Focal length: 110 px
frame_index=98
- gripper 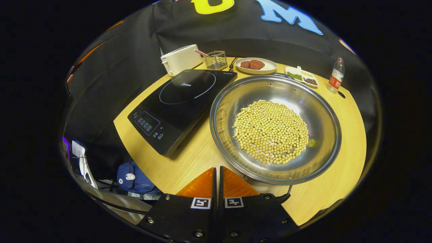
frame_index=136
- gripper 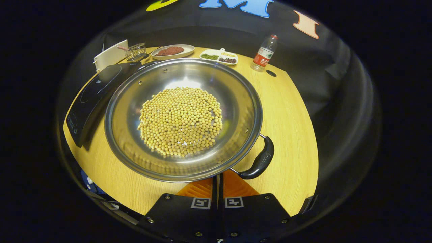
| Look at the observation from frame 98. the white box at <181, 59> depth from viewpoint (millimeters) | 436 |
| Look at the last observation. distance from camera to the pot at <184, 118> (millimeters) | 187 |
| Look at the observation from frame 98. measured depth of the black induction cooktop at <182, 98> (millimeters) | 281 |
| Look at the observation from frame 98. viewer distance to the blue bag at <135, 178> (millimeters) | 484 |
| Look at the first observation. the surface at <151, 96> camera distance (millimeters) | 322 |
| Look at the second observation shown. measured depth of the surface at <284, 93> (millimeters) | 339 |
